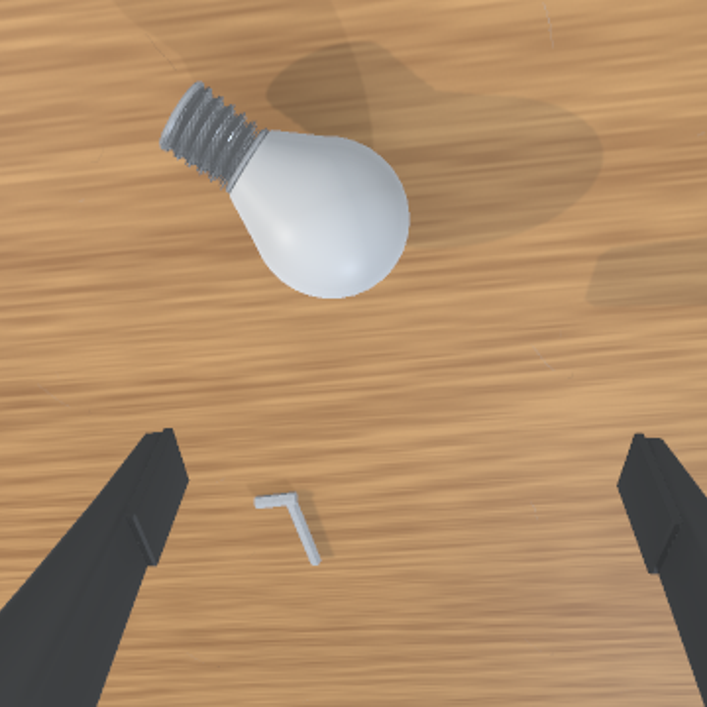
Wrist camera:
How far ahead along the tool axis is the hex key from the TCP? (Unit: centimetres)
5.1 cm

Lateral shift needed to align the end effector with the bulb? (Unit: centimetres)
left: 2.2 cm

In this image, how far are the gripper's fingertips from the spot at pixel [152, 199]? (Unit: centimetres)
9.5 cm

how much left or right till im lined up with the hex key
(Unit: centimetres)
left: 3.8 cm

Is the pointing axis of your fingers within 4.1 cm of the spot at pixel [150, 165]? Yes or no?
no

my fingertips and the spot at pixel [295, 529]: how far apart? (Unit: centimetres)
12.0 cm

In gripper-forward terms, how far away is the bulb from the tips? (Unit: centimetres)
3.1 cm

